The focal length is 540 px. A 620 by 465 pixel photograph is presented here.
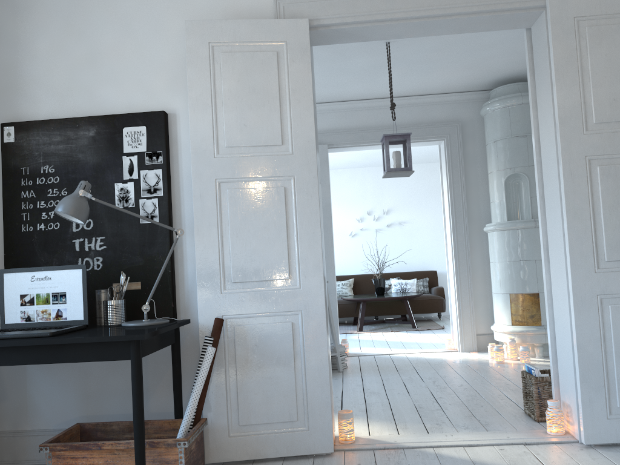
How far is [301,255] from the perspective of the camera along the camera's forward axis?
2.85 meters

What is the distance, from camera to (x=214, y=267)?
2.80 m

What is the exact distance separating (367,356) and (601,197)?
11.5 feet

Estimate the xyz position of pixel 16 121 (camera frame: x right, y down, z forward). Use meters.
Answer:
(-1.69, -0.70, 3.09)

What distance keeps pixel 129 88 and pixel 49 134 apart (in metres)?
0.51

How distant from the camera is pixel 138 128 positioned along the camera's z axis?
2978 millimetres

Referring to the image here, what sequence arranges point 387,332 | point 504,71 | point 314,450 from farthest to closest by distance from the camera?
point 387,332, point 504,71, point 314,450

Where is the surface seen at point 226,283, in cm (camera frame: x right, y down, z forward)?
(-44, 22, 281)

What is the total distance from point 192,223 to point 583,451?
234 cm

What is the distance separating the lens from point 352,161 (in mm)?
9405

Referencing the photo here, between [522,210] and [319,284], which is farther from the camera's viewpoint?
[522,210]

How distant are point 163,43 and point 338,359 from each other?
3.21 meters

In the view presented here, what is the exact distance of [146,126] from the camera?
2.97 meters

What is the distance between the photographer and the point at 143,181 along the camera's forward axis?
117 inches

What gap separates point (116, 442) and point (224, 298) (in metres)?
0.84

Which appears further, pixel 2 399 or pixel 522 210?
pixel 522 210

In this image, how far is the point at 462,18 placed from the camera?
2.96 meters

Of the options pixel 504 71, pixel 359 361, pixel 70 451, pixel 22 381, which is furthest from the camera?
pixel 359 361

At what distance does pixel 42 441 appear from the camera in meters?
2.97

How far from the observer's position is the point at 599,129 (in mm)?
2791

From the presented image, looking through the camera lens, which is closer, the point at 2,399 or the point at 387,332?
the point at 2,399

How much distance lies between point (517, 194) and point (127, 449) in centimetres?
445

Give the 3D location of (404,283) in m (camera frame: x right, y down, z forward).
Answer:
(1.63, 0.70, 9.28)
